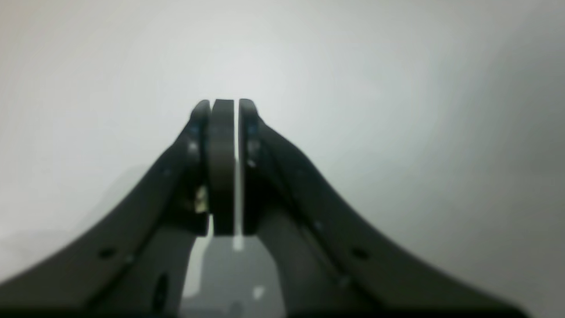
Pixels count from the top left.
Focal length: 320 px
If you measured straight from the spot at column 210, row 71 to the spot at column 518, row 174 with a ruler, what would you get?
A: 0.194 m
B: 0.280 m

A

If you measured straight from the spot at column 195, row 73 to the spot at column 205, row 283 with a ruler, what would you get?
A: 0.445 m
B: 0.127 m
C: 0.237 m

B

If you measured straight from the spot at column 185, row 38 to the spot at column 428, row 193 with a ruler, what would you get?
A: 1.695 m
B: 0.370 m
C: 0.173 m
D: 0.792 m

C

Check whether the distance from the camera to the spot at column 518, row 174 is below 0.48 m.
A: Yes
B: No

A

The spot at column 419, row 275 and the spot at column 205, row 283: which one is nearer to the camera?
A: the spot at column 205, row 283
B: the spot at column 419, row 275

B

